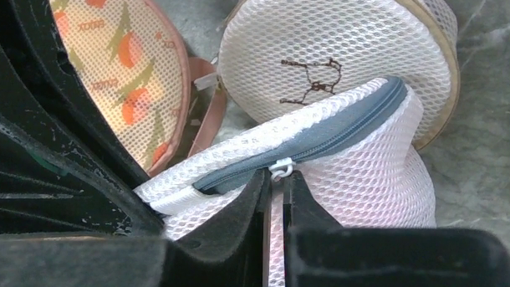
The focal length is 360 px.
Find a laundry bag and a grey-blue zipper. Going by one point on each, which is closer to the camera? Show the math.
Laundry bag: pixel (341, 20), depth ≈ 19.9 cm
Grey-blue zipper: pixel (334, 135), depth ≈ 14.1 cm
Comparison: 14.1 < 19.9
Closer: grey-blue zipper
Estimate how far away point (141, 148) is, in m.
0.288
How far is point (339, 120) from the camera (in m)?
0.142
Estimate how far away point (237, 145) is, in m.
0.135
